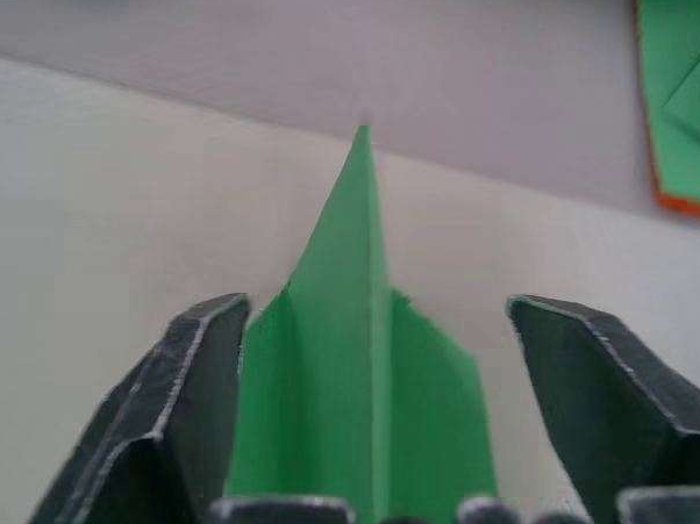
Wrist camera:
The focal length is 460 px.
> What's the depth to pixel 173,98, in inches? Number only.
7.3
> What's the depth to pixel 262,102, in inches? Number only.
7.6
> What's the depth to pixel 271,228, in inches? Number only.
6.8
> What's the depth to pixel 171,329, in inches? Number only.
3.0
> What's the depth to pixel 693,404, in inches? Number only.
2.4
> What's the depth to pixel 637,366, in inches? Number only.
2.6
